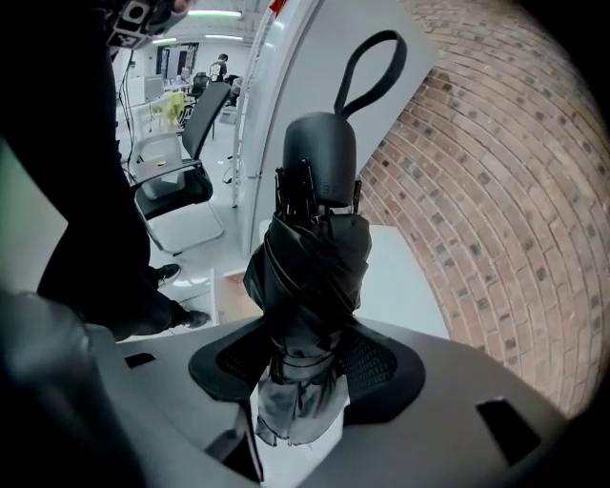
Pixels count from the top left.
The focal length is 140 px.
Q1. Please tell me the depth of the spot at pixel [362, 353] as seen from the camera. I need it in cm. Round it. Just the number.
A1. 7

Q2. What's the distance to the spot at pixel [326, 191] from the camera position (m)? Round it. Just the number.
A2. 0.09

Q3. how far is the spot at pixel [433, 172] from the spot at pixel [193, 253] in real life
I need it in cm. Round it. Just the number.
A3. 138

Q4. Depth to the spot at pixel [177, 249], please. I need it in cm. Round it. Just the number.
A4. 80

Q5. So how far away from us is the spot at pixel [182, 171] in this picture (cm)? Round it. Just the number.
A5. 45

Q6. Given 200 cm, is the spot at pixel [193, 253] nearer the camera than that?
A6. yes

